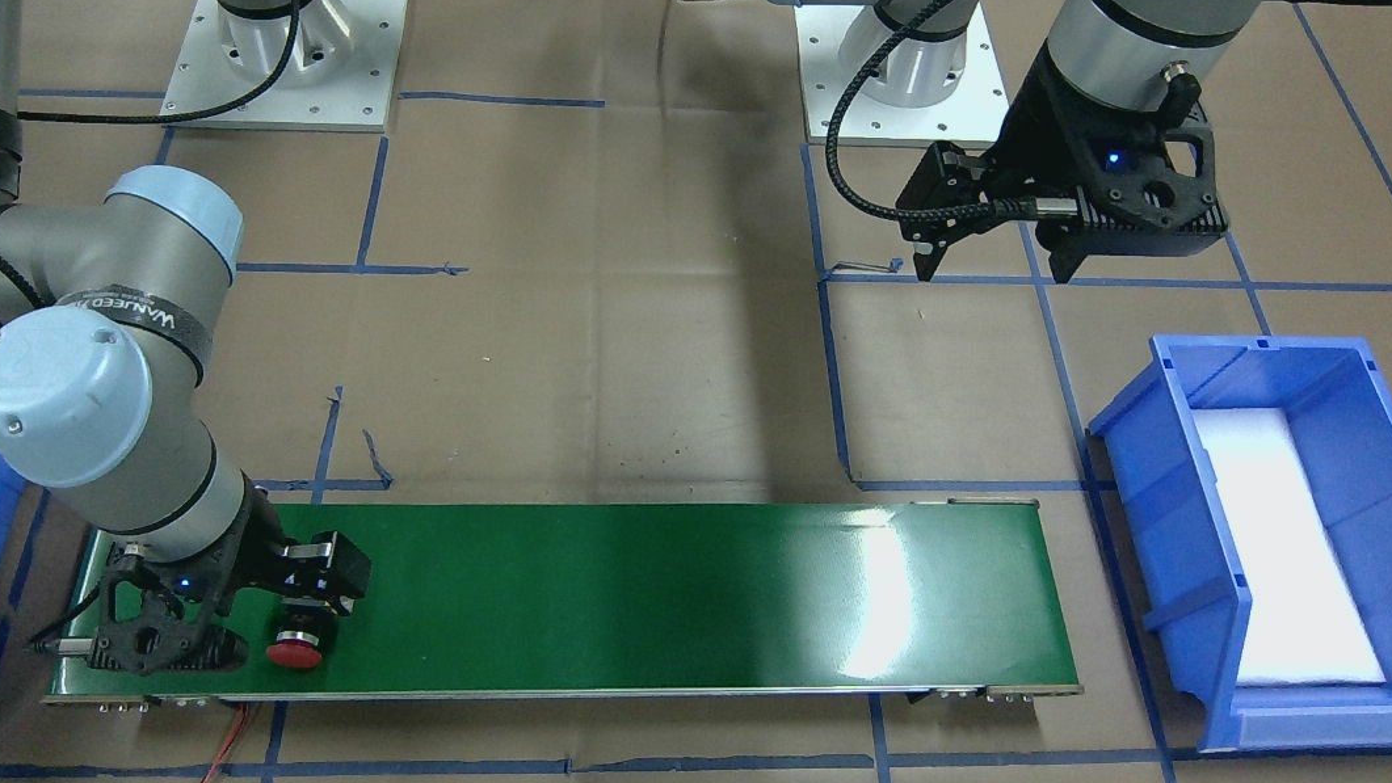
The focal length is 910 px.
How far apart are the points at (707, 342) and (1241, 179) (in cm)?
69.1
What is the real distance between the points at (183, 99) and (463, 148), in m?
0.331
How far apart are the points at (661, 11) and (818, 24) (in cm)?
19.9
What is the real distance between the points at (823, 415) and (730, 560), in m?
0.211
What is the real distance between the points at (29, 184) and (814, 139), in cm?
87.4
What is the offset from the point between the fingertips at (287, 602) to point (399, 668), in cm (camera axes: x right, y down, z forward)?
8.1, 5.3, 0.9
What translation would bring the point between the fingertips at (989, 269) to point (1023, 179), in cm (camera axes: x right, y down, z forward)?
-1.3, -4.2, -9.1
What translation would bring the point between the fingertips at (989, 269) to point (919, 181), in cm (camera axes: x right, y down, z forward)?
-6.5, -4.5, -6.6
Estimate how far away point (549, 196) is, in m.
1.016
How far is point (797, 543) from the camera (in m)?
0.766
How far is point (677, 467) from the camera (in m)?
0.867
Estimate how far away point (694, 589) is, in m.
0.744
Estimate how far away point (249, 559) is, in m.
0.561
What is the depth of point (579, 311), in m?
0.948
